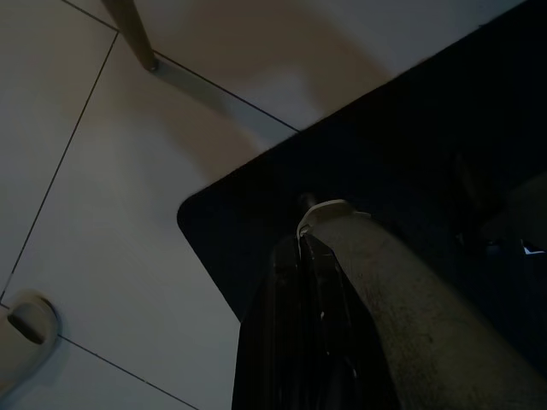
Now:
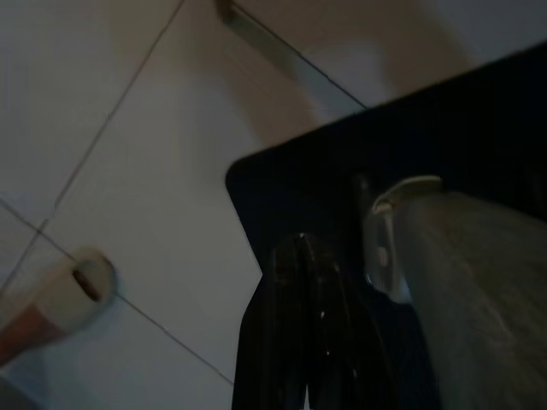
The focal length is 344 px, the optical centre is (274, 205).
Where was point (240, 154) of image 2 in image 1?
[187, 192]
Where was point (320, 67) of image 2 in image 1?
[248, 100]
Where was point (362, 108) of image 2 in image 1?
[295, 131]
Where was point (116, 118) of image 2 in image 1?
[61, 176]
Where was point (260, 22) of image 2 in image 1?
[184, 66]
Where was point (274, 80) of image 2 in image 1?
[207, 118]
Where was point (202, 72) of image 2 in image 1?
[138, 120]
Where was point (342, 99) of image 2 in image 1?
[275, 126]
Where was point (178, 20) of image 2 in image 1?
[106, 75]
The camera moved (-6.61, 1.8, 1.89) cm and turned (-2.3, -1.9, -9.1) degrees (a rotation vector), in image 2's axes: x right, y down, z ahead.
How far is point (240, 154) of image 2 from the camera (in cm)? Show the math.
Same point in image 1: (187, 192)
Lens distortion: small
With the camera's turn undone = (187, 192) rotated by (2.3, 1.9, 9.1) degrees = (203, 166)
Parallax in x = 203 − 240 = -37 px
Pixels from centre = 203 − 274 = -71 px
Depth = (focal length × move right − pixels from centre × move ahead) / parallax = (344 × (-6.61) − (-71) × 1.89) / (-37) = (-2273.84 − (-134.19)) / (-37) = -2139.65 / (-37) = 57.8 cm
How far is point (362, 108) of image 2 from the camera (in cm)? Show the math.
Same point in image 1: (295, 131)
Lens distortion: small
With the camera's turn undone = (295, 131) rotated by (2.3, 1.9, 9.1) degrees = (319, 121)
Parallax in x = 319 − 362 = -43 px
Pixels from centre = 319 − 274 = 45 px
Depth = (focal length × move right − pixels from centre × move ahead) / parallax = (344 × (-6.61) − 45 × 1.89) / (-43) = (-2273.84 − 85.05) / (-43) = -2358.89 / (-43) = 54.9 cm
